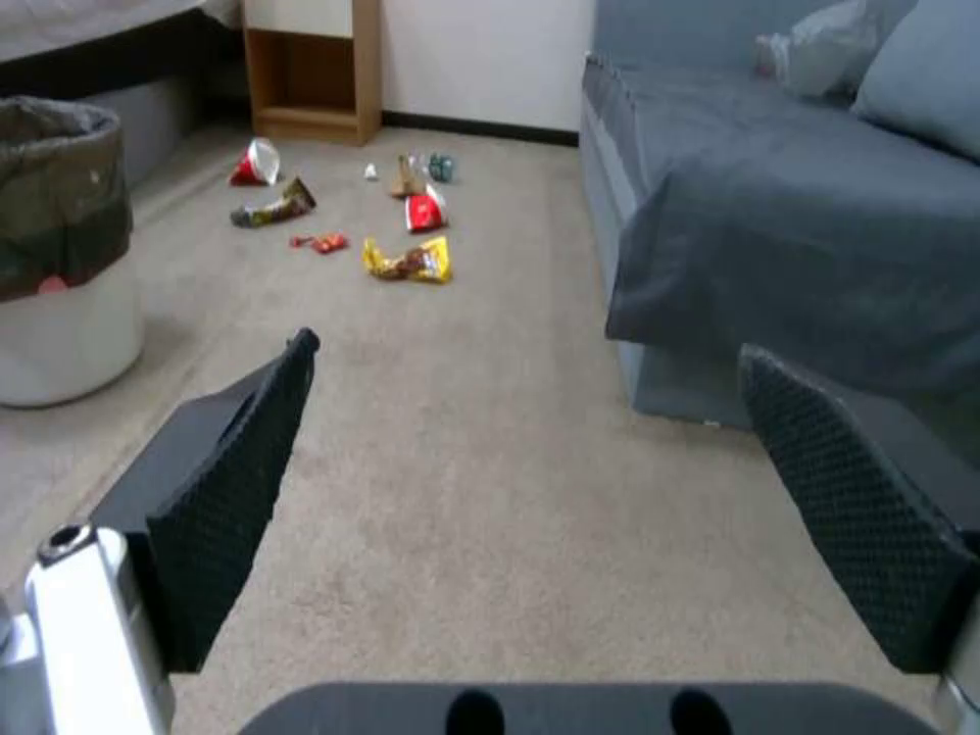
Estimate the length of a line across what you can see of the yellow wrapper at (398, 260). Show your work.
True size ≈ 17.8 cm
Opposite edges: (362, 261), (449, 260)
Size in the image = √((449 - 362)² + (261 - 260)²) = 87 px
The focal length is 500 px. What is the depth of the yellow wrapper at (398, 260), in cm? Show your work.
Depth = focal length × true size / size in the image = 500 × 17.8 / 87 = 102.3 cm
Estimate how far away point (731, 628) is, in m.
0.490
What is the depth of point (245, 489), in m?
0.087
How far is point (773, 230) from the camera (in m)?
0.590
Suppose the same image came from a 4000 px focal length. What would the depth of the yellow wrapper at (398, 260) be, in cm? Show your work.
Depth = focal length × true size / size in the image = 4000 × 17.8 / 87 = 818.4 cm
